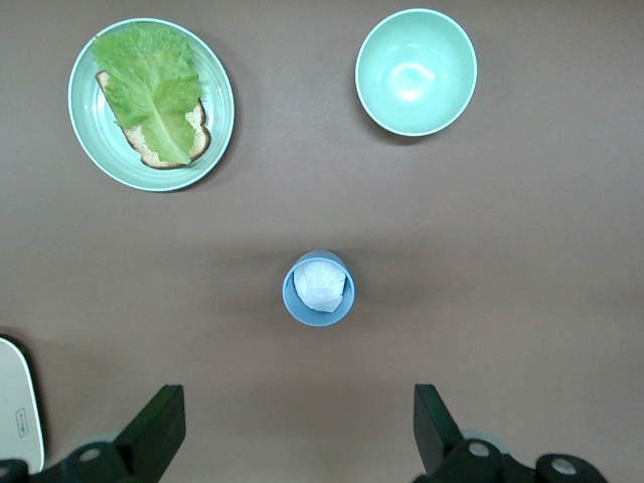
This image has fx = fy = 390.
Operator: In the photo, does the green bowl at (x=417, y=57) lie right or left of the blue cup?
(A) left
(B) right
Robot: (B) right
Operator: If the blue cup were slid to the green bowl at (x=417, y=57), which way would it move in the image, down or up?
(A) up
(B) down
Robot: (A) up
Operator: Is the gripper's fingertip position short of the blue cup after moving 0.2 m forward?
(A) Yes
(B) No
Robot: (A) Yes
